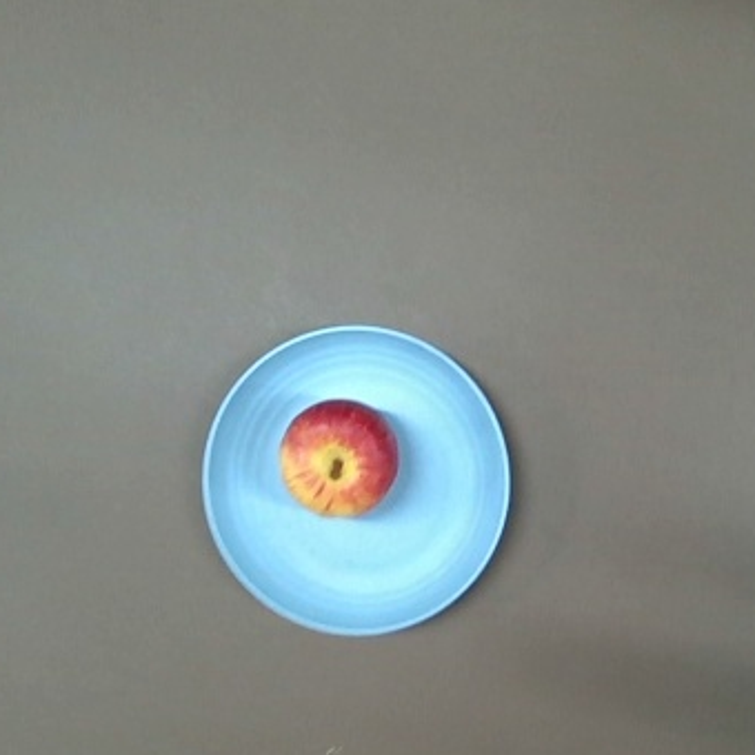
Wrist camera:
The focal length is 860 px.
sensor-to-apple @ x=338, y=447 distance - 51.5 centimetres
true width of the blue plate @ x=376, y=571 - 20.0 centimetres
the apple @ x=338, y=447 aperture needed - 7.0 centimetres
